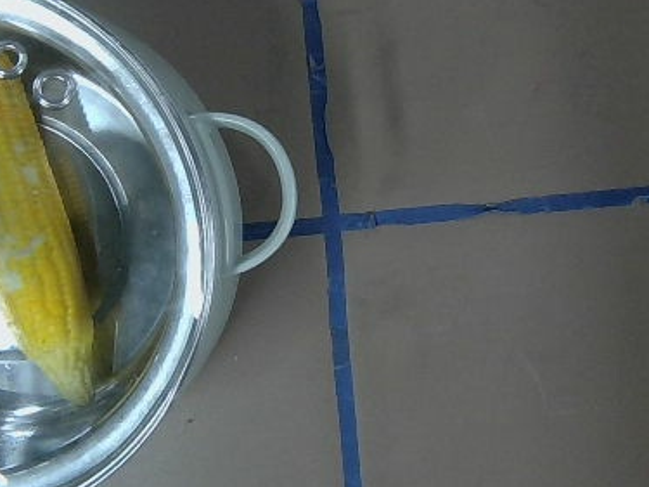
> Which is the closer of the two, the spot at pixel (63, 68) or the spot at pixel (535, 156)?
the spot at pixel (63, 68)
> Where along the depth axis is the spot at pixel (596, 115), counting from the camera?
465 millimeters
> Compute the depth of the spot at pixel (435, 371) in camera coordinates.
475 millimeters
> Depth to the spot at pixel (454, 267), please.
470 millimeters
